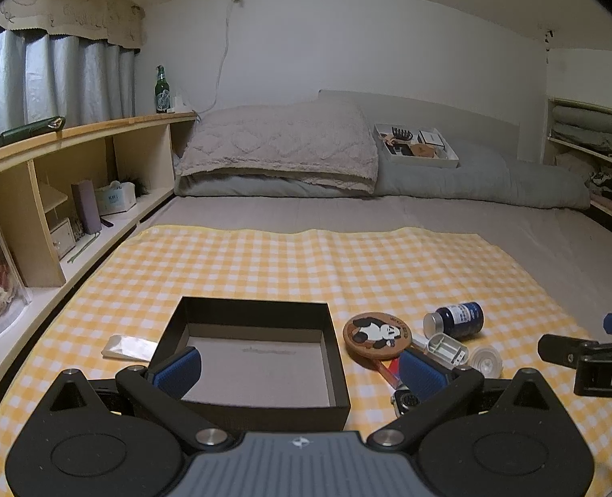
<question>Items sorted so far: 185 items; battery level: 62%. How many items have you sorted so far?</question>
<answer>I have sorted 185 items so far.</answer>
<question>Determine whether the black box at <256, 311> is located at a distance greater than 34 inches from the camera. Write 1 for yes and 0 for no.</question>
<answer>0</answer>
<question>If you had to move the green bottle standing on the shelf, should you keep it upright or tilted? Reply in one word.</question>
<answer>Upright</answer>
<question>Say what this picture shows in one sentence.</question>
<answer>An open, empty box and several small items sit on a checked cloth spread over a bed, with a black gripper in the foreground.</answer>
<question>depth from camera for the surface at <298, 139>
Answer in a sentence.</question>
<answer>The surface at <298, 139> sits 40.4 inches from the camera.</answer>
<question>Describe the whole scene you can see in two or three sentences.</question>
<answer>A bed is partly covered by a yellow and white checked cloth holding an open black-edged box, a round brown item with a cartoon face, a jar with a dark blue label and other small things. Behind it are pillows with a tray of items resting on them, and a wooden shelf unit with a green bottle on top runs along the left side. Your black gripper with dark blue pads reaches in from the bottom.</answer>
